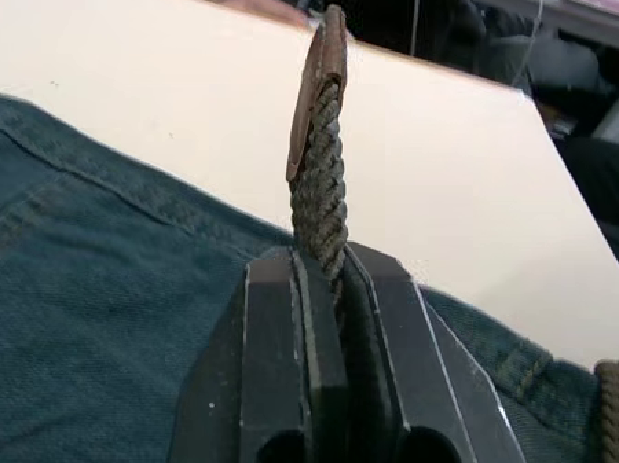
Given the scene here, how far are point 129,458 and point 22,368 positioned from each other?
0.149 ft

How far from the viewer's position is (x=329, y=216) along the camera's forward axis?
0.092 m

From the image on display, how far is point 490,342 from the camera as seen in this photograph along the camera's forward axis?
217mm

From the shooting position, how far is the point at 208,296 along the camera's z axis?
8.27 inches

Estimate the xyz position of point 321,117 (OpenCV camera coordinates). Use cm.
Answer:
(0.2, -2.1, 10.0)

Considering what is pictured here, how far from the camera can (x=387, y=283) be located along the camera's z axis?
7.5cm

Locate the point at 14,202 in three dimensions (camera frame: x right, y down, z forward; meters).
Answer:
(-0.122, -0.012, 0.218)

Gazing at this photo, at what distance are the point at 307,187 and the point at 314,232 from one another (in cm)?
1.1

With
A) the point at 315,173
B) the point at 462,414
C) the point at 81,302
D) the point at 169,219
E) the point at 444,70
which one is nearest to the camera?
the point at 462,414

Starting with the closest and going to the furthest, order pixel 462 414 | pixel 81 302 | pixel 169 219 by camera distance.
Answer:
pixel 462 414 → pixel 81 302 → pixel 169 219

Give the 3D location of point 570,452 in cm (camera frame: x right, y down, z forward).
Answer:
(8.8, 7.5, 18.1)

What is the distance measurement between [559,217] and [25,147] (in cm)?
31.3

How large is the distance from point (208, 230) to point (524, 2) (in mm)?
1140

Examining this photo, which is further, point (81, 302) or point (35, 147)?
point (35, 147)

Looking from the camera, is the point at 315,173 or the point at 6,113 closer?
the point at 315,173

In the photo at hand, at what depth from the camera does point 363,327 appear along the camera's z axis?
69 millimetres

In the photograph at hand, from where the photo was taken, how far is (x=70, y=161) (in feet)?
0.812

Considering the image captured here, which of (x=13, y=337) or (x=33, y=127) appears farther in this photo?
(x=33, y=127)

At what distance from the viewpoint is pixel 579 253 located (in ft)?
1.068

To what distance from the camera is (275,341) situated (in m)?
0.065

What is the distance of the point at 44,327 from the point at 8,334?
0.036 ft

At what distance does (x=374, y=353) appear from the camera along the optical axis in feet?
0.212

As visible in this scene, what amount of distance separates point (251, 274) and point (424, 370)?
28mm
